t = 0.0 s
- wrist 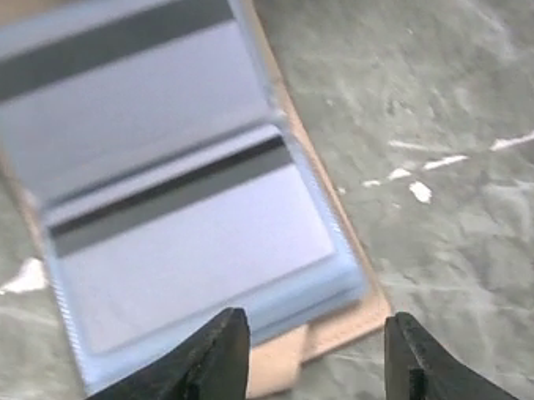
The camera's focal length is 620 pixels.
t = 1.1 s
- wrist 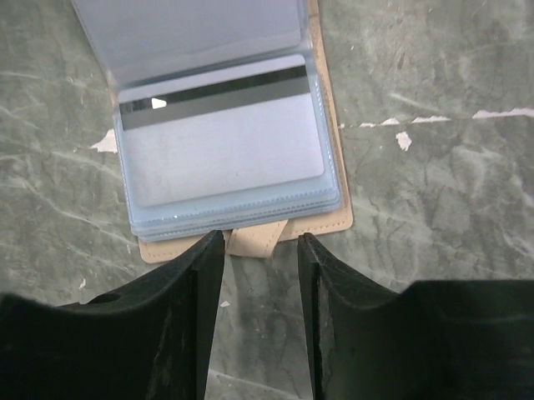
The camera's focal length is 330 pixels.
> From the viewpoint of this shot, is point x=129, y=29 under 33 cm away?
yes
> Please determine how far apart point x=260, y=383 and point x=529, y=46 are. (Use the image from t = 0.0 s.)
17.0 cm
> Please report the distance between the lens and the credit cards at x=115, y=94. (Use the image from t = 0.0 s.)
22.2 cm
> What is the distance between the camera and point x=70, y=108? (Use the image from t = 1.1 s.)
16.2 cm
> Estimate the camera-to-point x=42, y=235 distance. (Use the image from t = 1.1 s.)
16.7 cm
